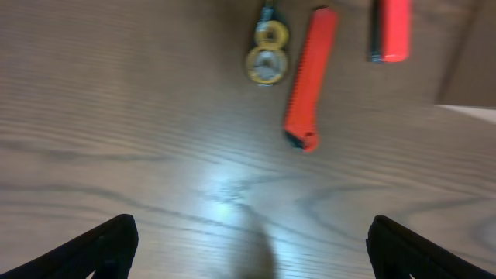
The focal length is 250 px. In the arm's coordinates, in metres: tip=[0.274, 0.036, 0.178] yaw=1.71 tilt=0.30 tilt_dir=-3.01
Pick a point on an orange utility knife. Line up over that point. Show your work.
Orange utility knife: at (300, 126)
Spot straight below the gripper: (248, 144)
Error right in the image ~ 0.054 m
Error up in the image ~ 0.023 m
Image right, in the arm's axes = (cos(yaw), sin(yaw)) = (cos(1.71), sin(1.71)) = (-0.139, 0.990)
Image up, in the arm's axes = (-sin(yaw), cos(yaw)) = (-0.990, -0.139)
Move = error right * image right + error up * image up = 0.054 * (-0.139, 0.990) + 0.023 * (-0.990, -0.139) = (-0.030, 0.050) m
New position = tip + move = (0.274, 0.036) + (-0.030, 0.050) = (0.244, 0.086) m
Length of the move = sqrt((-0.030)**2 + 0.050**2) = 0.058 m
Lined up already (within 0.02 m)? 0.058 >= 0.02, so no
